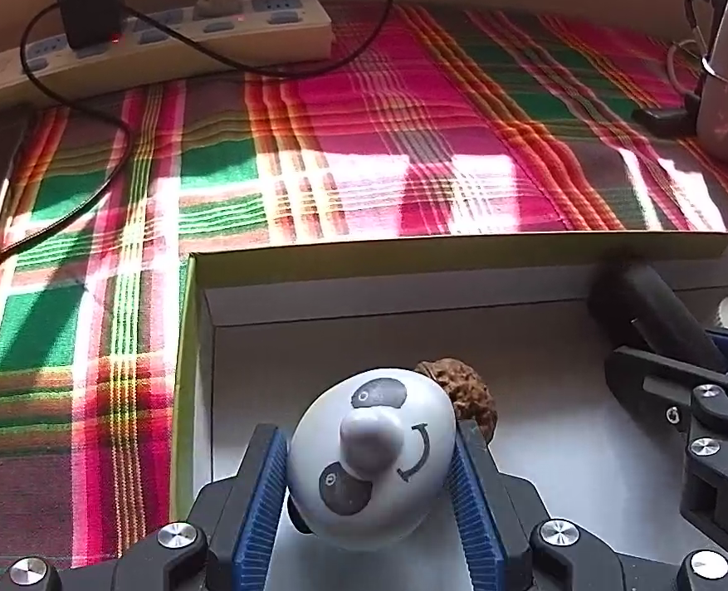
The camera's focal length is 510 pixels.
the surface at (456, 320) or the white egg-shaped panda toy at (373, 456) farther away	the surface at (456, 320)
the plaid cloth at (365, 133) or the surface at (79, 344) farther away	the plaid cloth at (365, 133)
lens-to-power strip at (166, 41) distance	266 millimetres
the surface at (163, 445) z-depth	138 millimetres
measured depth of the surface at (105, 540)	118 millimetres
point-to-point distance the white egg-shaped panda toy at (373, 456)–the power strip at (166, 41)	278 millimetres
the surface at (371, 211)-the surface at (218, 292) closer to camera	the surface at (218, 292)
distance camera to the surface at (351, 196)	210 millimetres
